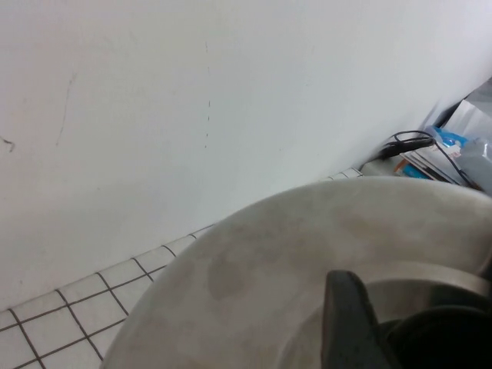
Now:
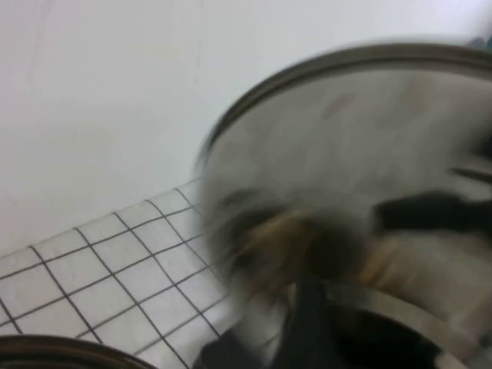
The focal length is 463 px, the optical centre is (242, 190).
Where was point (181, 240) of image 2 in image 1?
hidden
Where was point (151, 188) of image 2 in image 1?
[166, 234]
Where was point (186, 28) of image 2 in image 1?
[196, 97]
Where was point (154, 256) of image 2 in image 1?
hidden
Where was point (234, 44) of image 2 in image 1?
[240, 106]
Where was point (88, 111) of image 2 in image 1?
[109, 169]
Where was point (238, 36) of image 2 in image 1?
[244, 100]
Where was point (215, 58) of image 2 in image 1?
[223, 119]
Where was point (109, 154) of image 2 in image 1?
[128, 205]
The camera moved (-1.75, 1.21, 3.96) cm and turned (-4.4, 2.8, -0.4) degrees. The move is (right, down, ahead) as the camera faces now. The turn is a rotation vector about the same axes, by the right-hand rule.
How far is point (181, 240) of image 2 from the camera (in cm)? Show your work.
Same point in image 1: hidden, so can't triangulate
Estimated depth: about 55.1 cm
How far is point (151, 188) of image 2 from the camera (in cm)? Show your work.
Same point in image 1: (166, 234)
Lens distortion: small
Corrected for the turn = (166, 234) rotated by (4.4, -2.8, 0.4) degrees = (143, 198)
Parallax in y = 198 - 188 = 10 px
Pixels from centre = 198 - 190 = 8 px
Depth = (focal length * move down - pixels from centre * move ahead) / parallax = (463 * 1.21 - 8 * 3.96) / 10 = (560.23 - 31.68) / 10 = 528.55 / 10 = 52.9 cm
